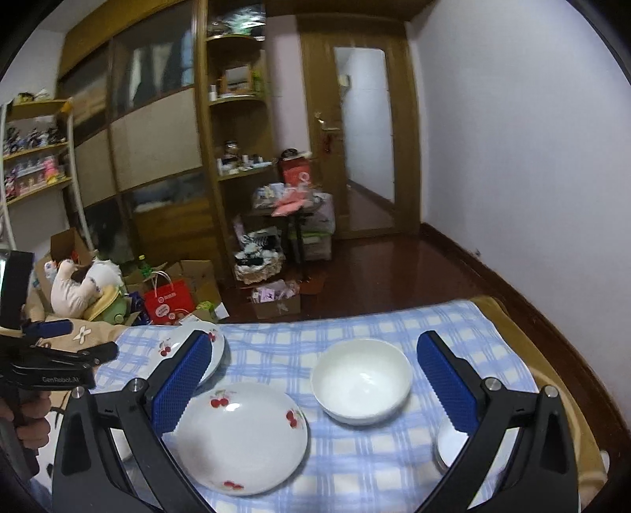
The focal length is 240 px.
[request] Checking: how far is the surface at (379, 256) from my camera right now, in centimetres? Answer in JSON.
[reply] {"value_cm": 176.3}
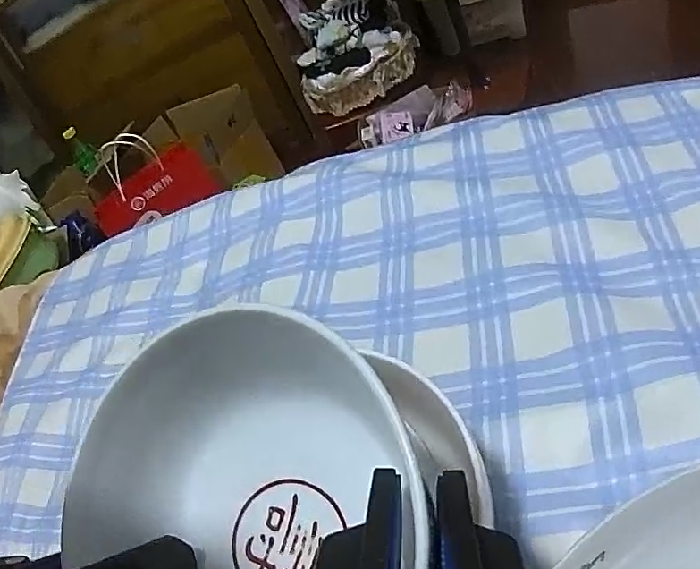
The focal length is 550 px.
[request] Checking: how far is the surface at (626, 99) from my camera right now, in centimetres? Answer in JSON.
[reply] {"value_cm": 33.8}
